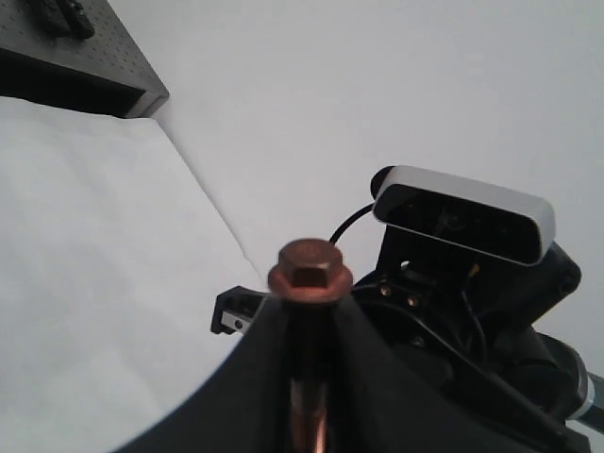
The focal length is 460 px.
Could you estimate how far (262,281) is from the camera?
2.741ft

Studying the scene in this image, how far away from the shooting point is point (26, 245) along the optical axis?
0.49 m

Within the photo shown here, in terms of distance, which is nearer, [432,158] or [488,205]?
[488,205]

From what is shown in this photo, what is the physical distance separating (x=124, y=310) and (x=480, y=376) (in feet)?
1.49

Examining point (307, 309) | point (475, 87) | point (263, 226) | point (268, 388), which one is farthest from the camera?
point (263, 226)

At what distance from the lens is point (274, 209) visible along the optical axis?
2.694 ft

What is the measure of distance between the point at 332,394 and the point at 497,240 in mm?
116

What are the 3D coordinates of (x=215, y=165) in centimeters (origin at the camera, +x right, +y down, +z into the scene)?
(-16.0, -7.5, 85.8)

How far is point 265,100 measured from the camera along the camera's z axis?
0.81 metres

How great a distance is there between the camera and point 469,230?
0.636ft

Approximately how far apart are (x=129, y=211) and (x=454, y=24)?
53.9cm

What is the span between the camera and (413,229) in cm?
20.8

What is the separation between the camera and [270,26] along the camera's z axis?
0.80 meters

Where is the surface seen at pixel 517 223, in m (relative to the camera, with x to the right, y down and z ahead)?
(0.083, 0.007, 0.182)

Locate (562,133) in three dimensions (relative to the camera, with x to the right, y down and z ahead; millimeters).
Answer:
(354, -99, 642)

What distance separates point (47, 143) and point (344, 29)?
46.6 centimetres

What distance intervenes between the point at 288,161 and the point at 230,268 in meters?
0.21

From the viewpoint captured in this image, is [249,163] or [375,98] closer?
[375,98]

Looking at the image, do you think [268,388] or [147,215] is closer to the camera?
[268,388]

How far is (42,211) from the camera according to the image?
53.5 cm

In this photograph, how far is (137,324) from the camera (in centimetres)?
54.1

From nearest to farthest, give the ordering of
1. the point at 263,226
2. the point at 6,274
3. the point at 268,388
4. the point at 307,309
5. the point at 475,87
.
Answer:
the point at 268,388 → the point at 307,309 → the point at 6,274 → the point at 475,87 → the point at 263,226

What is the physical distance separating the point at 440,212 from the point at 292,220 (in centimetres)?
61.8
